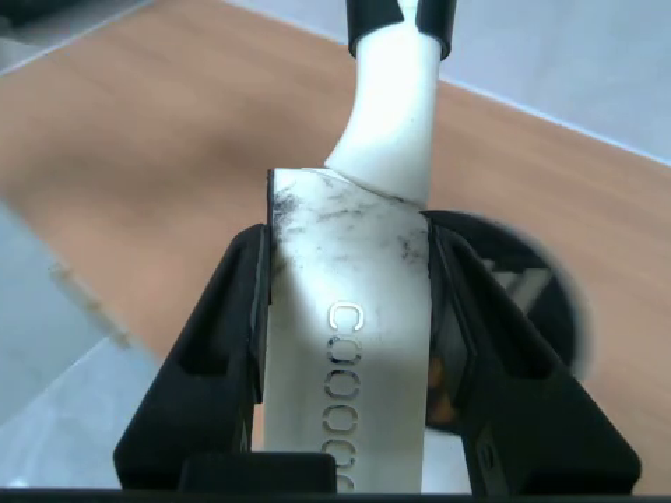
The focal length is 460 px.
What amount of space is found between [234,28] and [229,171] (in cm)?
38.4

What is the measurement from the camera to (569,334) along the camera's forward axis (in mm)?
269

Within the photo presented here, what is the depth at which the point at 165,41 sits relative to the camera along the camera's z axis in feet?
2.678

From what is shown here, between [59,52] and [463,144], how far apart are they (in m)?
0.750

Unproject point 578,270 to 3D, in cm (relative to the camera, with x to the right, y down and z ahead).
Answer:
(24.8, 1.9, 48.2)

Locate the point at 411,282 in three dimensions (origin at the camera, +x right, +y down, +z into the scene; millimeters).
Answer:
(24, 10, 151)

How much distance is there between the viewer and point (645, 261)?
0.486 m

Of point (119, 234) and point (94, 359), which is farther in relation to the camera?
point (94, 359)

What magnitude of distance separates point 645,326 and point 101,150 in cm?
69.1

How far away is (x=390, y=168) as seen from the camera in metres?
0.164

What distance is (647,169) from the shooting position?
0.567 metres

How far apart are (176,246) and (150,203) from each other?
3.45 inches

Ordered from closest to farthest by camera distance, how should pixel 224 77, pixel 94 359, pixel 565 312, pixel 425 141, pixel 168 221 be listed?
pixel 425 141, pixel 565 312, pixel 168 221, pixel 224 77, pixel 94 359

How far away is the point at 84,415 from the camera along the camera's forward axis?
3.894ft

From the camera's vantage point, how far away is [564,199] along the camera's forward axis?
54.3 cm

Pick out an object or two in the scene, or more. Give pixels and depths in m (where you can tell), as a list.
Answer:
- holder (526, 302)
- spatula (393, 97): 0.163 m

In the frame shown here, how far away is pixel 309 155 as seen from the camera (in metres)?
0.602

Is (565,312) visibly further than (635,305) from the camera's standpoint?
No
